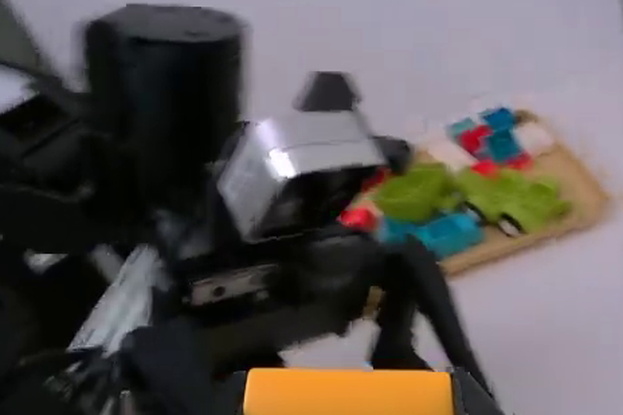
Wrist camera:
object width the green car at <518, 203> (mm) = 87
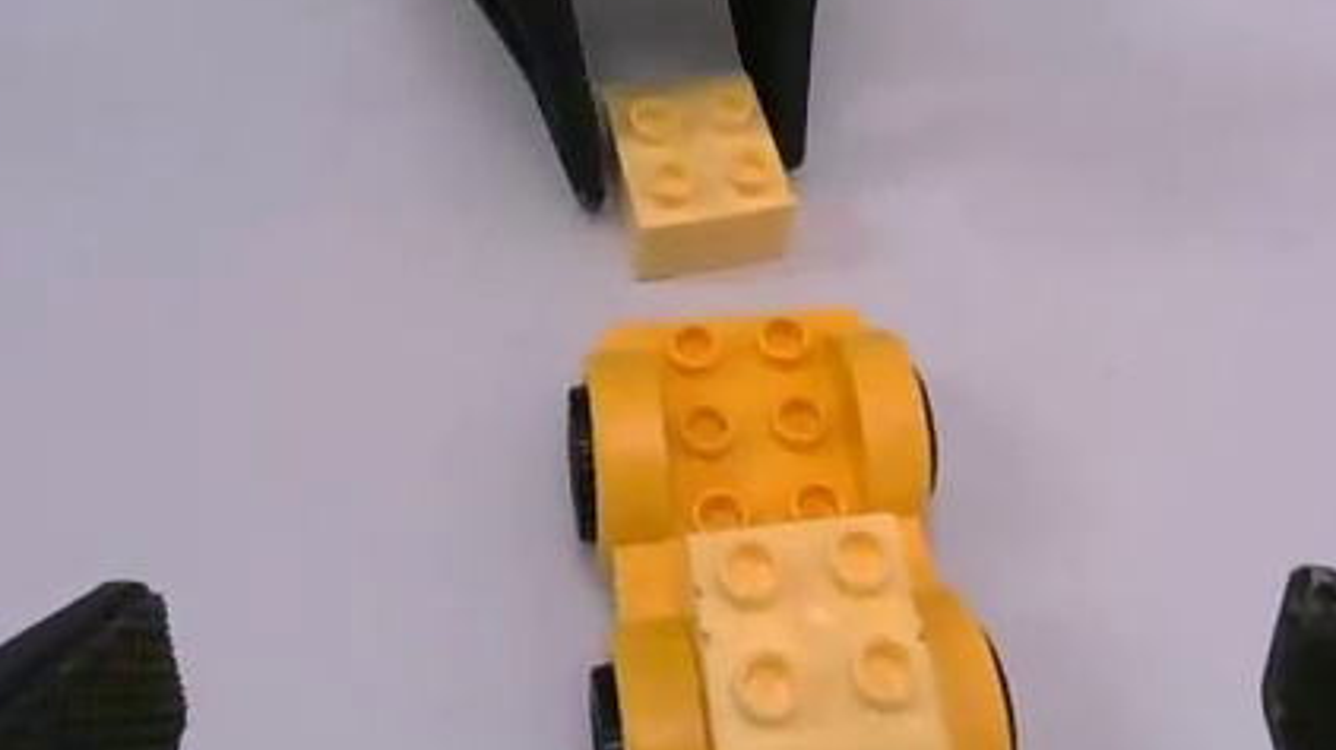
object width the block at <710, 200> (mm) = 32
